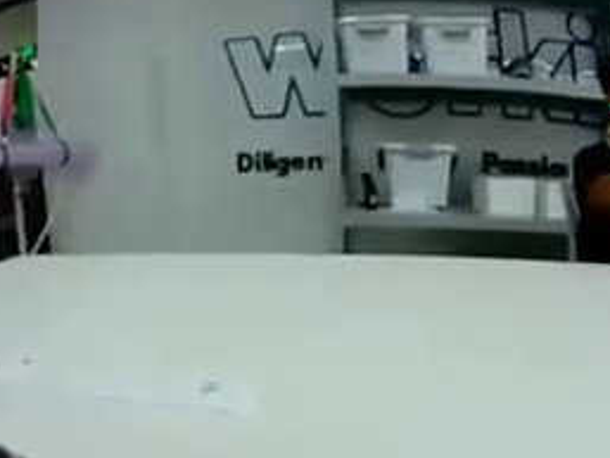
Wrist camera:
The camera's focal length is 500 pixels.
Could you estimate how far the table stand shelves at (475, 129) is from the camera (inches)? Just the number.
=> 97.7
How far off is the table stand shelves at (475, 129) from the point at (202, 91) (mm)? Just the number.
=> 1447
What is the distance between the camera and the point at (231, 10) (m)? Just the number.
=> 2.552
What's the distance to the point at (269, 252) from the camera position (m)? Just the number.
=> 2.717
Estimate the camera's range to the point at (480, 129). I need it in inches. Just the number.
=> 97.6
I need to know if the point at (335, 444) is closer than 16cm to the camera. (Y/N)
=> N
